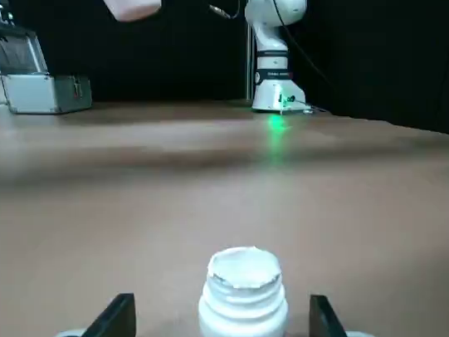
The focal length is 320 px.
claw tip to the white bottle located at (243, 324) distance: 48mm
